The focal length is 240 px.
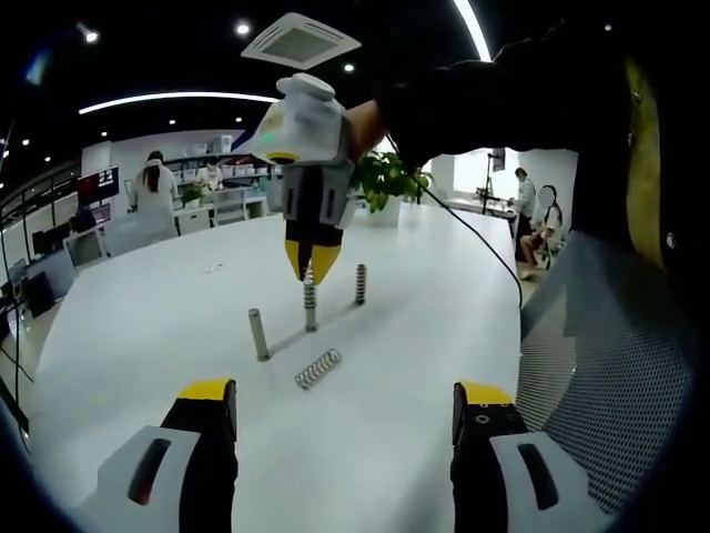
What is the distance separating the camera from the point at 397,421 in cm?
16.3

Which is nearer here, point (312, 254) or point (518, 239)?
point (312, 254)

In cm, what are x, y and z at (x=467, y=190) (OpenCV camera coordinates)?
(242.0, -173.6, 419.1)

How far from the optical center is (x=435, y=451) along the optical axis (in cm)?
13.2

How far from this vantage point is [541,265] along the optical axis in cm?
251.0

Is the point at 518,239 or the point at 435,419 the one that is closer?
the point at 435,419

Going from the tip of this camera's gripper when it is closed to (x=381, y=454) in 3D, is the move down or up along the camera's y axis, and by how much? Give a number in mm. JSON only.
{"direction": "down", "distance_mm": 74}

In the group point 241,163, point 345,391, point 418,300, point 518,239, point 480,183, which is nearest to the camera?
point 345,391

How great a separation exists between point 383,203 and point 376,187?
0.070 m

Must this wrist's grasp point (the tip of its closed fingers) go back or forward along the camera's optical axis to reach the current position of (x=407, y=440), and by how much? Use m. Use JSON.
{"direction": "forward", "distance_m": 0.029}

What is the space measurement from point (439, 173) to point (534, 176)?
210.6 cm

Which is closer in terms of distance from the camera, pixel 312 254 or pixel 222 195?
pixel 312 254

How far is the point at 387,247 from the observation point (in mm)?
637

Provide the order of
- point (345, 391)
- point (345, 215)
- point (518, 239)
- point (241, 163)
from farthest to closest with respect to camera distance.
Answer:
point (241, 163) → point (518, 239) → point (345, 215) → point (345, 391)

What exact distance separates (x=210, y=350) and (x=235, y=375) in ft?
0.197

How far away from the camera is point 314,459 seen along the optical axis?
0.426 ft

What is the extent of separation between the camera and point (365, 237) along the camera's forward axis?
2.436ft

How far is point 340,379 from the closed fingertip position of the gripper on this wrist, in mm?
104

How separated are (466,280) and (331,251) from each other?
1.055ft

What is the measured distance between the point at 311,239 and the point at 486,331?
0.839 ft

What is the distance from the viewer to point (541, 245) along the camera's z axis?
2379 mm

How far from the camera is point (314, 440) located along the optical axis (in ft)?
0.478

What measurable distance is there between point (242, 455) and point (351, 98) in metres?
5.525

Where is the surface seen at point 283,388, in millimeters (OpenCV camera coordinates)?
(-63, 106, 195)

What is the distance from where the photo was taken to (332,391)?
0.640 feet

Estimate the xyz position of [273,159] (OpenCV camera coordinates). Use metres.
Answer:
(-0.066, -0.099, 0.177)

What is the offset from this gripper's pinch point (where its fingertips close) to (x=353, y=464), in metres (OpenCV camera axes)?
(-0.001, 0.077, 0.011)
